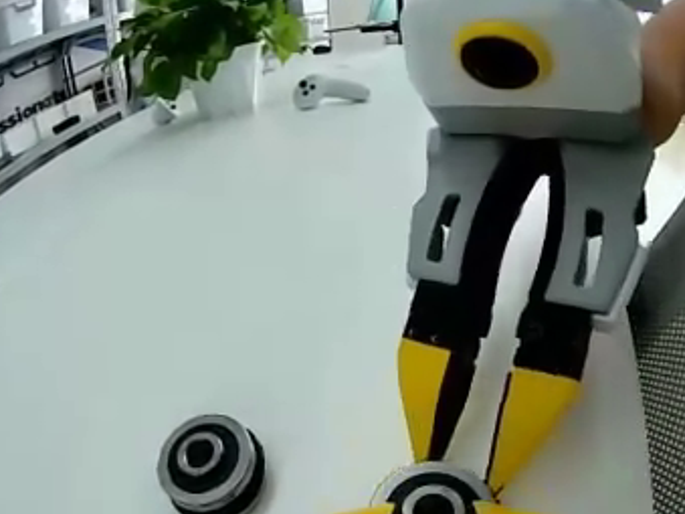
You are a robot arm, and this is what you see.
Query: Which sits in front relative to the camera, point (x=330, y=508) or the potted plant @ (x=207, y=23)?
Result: point (x=330, y=508)
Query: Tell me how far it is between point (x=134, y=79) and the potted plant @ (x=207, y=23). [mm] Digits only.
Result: 763
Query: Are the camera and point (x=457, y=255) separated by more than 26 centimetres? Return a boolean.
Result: false
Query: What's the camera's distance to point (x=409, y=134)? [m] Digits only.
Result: 0.491
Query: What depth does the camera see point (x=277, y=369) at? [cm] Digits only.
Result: 20.3
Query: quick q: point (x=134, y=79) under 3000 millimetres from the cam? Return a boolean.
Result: true
